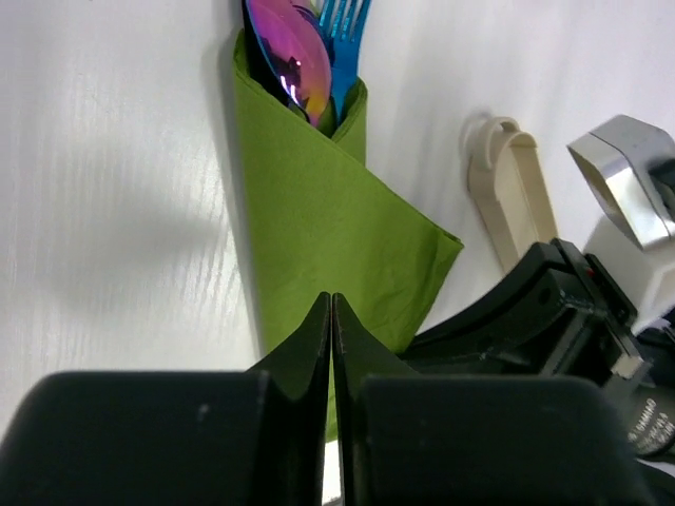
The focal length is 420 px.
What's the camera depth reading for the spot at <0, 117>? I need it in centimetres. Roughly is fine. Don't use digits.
Twelve centimetres.
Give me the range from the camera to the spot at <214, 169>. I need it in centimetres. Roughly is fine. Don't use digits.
Sixteen centimetres.
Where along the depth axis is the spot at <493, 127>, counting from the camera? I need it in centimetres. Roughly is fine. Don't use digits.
Twenty-four centimetres.
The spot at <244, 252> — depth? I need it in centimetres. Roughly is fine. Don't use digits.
Eighteen centimetres.
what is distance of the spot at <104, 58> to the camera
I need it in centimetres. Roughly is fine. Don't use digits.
Thirteen centimetres.
